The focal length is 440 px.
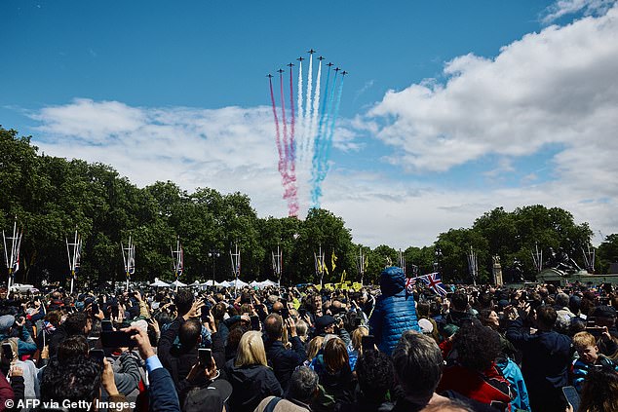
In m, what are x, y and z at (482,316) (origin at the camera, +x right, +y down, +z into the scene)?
(2.63, 1.68, 6.72)

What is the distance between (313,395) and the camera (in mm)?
4238

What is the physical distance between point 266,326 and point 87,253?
53.9 m

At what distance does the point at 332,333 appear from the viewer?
6867 millimetres

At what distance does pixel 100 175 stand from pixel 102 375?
5936 centimetres

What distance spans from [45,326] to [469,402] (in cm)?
956

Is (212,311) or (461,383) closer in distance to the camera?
(461,383)

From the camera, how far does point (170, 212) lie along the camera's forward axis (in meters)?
66.3

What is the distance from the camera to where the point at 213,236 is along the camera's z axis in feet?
207

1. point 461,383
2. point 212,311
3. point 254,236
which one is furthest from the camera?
point 254,236

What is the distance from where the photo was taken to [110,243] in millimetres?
53500

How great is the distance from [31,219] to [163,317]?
129 ft

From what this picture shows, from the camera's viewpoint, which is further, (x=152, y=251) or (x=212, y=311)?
(x=152, y=251)

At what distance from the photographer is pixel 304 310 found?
36.4 ft

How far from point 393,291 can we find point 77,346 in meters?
4.19

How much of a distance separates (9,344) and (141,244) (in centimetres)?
5176

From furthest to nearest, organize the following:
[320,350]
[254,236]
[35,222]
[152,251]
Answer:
[254,236] → [152,251] → [35,222] → [320,350]

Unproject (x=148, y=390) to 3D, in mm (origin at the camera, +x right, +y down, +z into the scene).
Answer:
(-1297, 1491, 3572)

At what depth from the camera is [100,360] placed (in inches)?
119

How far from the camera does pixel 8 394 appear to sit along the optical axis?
4.00 m

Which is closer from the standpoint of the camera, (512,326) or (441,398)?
(441,398)

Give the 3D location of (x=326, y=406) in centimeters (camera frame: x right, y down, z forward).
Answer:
(17, 202, 445)

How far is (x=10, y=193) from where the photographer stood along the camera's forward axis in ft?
131
